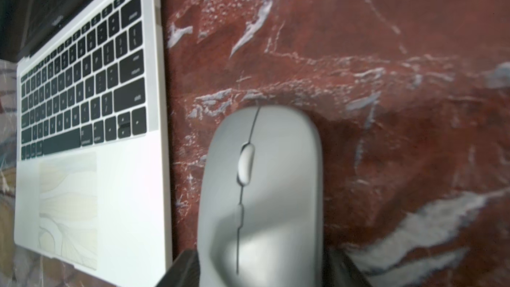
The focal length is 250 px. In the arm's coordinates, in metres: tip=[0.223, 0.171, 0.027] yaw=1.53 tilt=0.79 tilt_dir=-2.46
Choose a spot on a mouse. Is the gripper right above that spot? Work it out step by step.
Mouse: at (260, 195)
Spot straight below the gripper: (262, 262)
Error right in the picture: about 0.001 m
Error up in the picture: about 0.024 m
Picture right, in the arm's axes = (cos(yaw), sin(yaw)) = (cos(1.53), sin(1.53)) = (0.041, 0.999)
Picture up, in the arm's axes = (-sin(yaw), cos(yaw)) = (-0.999, 0.041)
Move = error right * picture right + error up * picture up = 0.001 * (0.041, 0.999) + 0.024 * (-0.999, 0.041) = (-0.024, 0.002) m
Goal = tip + move = (0.223, 0.171) + (-0.024, 0.002) = (0.199, 0.173) m
Distance to move = sqrt((-0.024)^2 + 0.002^2) = 0.024 m
Lined up (within 0.02 m)? 0.024 >= 0.02, so no
